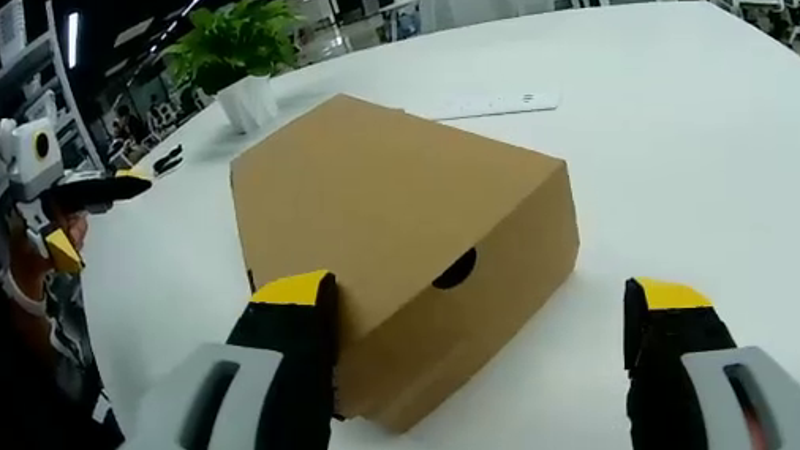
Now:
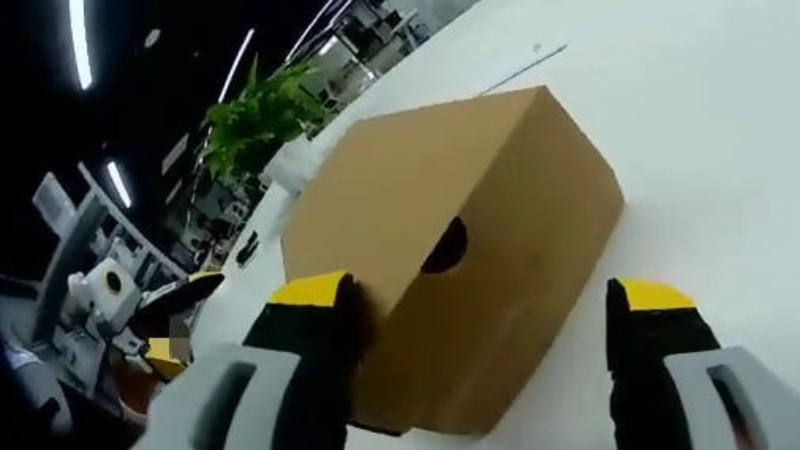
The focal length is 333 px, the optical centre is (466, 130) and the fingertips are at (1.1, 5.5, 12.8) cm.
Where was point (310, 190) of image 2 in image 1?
[275, 143]
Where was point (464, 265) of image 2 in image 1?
[462, 286]
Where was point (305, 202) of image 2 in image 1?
[270, 153]
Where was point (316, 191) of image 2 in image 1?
[286, 148]
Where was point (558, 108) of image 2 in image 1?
[565, 180]
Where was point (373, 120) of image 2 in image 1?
[365, 104]
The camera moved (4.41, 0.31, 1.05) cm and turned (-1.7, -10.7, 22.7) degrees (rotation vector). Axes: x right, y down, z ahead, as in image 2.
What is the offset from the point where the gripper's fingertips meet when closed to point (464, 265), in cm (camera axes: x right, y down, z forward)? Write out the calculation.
In image 1: (462, 286)
Lens distortion: small
With the camera's turn undone = (462, 286) rotated by (1.7, 10.7, -22.7) degrees = (583, 256)
Parallax in x = 583 − 464 = 119 px
Pixels from centre = 583 − 466 = 117 px
Depth = (focal length × move right − pixels from centre × move ahead) ÷ parallax = (333 × 4.41 − 117 × 1.05) ÷ 119 = (1468.53 − 122.85) ÷ 119 = 1345.68 ÷ 119 = 11.3 cm
Right of the camera ≈ -0.1 cm
Down from the camera ≈ 4.9 cm
Offset = (right, down, depth) − fingertips = (-0.1, 4.9, 11.3) − (1.1, 5.5, 12.8) = (-1.2, -0.6, -1.5) cm
Is that point where the fingertips would close? yes
